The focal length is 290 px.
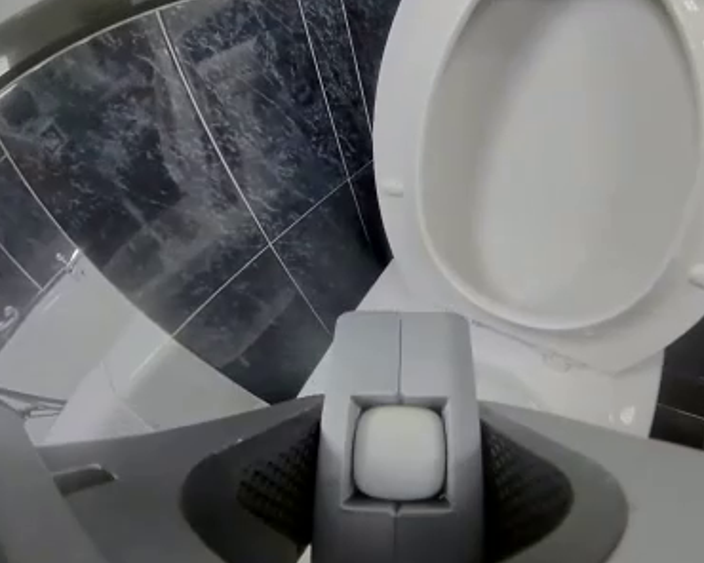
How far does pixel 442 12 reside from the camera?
0.154m

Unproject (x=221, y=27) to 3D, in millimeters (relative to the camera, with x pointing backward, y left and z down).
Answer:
(-303, 198, -340)

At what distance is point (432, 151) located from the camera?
225 millimetres

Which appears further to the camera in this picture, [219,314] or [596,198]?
[219,314]

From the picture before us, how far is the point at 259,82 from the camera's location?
38.4 centimetres

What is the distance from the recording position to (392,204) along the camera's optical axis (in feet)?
0.986

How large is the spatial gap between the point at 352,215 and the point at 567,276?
51.5cm

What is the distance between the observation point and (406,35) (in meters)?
0.187

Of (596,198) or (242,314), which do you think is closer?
(596,198)

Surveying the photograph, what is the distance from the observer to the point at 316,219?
0.595 m

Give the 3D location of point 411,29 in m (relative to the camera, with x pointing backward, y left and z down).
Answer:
(-0.180, -0.041, -0.207)

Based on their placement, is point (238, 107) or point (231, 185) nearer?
point (238, 107)

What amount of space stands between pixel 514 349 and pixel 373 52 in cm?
56.6

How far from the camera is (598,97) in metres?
0.142

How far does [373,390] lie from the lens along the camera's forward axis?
78 millimetres

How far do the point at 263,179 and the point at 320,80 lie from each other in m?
0.211

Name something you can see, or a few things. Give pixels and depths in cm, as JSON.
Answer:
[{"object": "dark marbled wall tiles", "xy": [214, 135], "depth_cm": 37.5}, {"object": "white oval cap", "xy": [400, 451], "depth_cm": 7.2}]

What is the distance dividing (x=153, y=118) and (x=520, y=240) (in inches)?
18.34
